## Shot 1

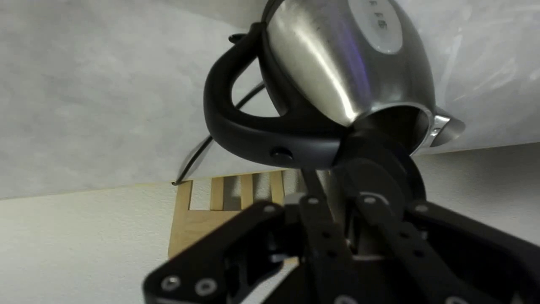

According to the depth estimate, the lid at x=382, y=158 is 20 centimeters from the camera.
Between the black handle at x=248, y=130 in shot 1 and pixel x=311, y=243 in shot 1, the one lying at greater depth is the black handle at x=248, y=130 in shot 1.
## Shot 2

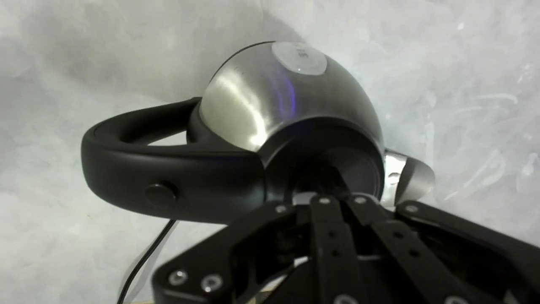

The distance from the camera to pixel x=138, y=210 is 17 centimeters.
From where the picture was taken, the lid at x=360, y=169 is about 17 centimeters away.
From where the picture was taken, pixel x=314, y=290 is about 8 centimeters away.
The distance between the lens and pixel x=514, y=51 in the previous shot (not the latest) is 46 centimeters.
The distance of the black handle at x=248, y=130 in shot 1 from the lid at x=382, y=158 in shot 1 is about 9 centimeters.
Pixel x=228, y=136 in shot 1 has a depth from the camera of 24 centimeters.
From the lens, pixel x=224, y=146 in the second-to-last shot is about 25 centimeters away.
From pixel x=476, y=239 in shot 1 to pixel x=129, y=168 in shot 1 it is 56 centimeters.
